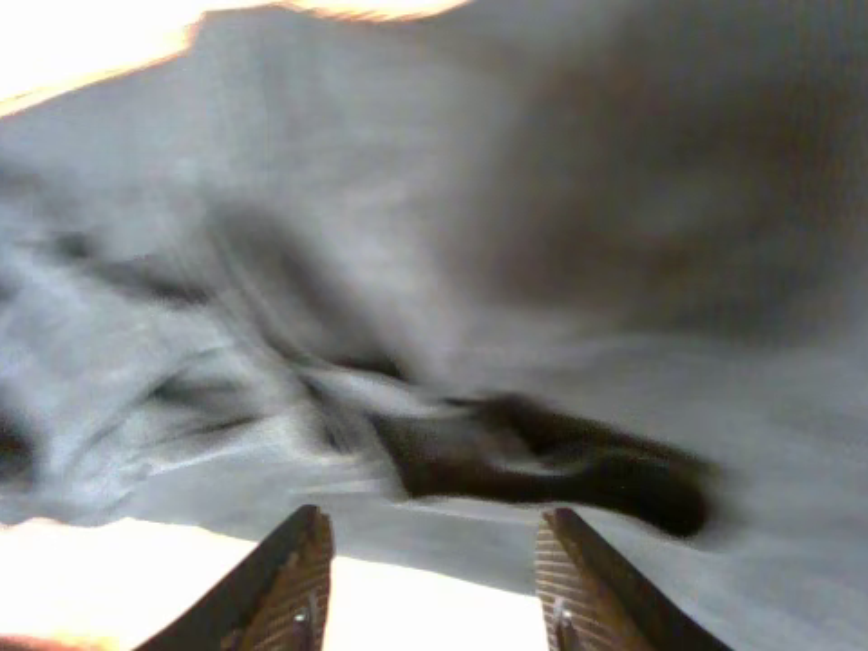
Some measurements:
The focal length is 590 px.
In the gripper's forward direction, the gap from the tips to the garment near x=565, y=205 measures 0.066 m.
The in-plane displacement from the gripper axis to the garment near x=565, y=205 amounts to 0.031 m right and 0.039 m up.
